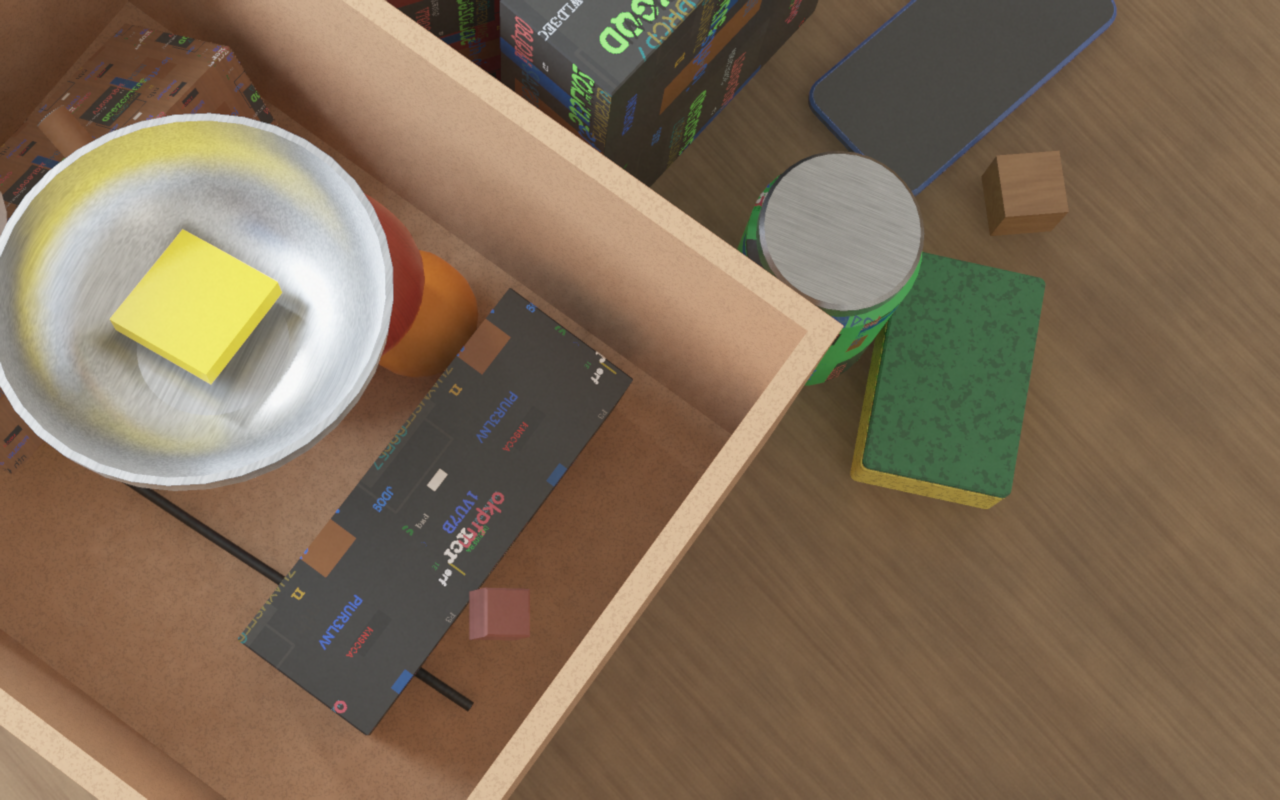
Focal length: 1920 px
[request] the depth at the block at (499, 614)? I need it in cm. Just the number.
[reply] 82.1
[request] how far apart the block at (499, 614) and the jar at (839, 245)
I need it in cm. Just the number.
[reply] 21.5
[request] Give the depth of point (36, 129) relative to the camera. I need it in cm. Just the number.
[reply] 87.0
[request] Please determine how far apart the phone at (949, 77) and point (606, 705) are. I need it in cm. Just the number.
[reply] 36.3
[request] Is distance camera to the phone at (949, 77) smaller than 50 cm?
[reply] no
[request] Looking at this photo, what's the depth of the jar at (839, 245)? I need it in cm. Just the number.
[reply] 82.2
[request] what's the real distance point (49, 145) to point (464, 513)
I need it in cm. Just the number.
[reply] 24.9
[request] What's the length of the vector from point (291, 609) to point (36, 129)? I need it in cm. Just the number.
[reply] 25.0
